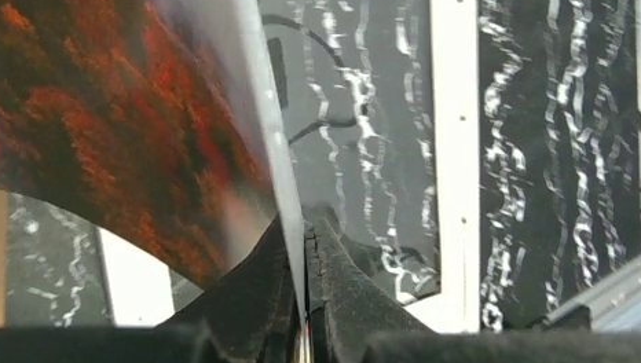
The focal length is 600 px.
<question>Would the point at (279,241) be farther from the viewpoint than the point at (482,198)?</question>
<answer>no</answer>
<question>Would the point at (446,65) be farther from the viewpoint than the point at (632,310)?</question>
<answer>no</answer>
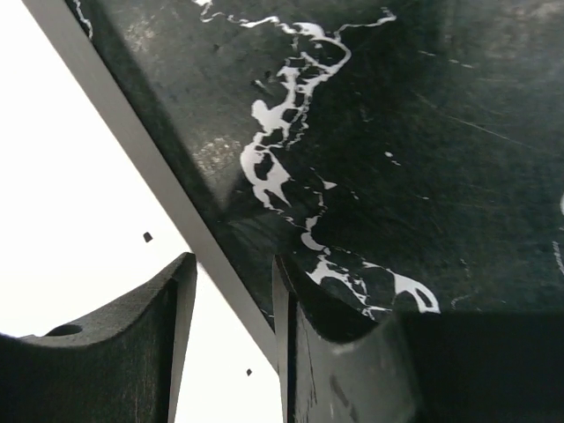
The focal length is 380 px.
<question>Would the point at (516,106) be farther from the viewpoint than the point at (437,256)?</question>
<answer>no</answer>
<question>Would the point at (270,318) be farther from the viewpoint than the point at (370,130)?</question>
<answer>yes</answer>
